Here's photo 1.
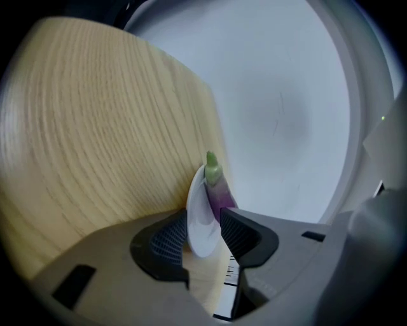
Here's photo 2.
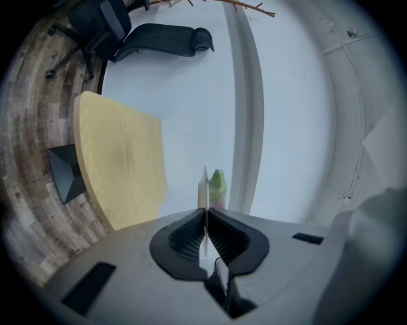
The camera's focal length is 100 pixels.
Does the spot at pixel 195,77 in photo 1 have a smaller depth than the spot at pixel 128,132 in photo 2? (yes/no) Yes
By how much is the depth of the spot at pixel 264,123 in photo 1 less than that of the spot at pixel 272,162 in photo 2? 36.6 cm
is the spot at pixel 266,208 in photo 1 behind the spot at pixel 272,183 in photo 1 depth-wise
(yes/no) Yes
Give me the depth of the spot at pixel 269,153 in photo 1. 33.5 cm
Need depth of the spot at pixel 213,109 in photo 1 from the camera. 30.0 cm
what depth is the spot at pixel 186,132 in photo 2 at 72.1 cm
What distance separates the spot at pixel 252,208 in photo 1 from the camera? 49.6 cm
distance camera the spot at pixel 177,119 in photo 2 68.5 cm
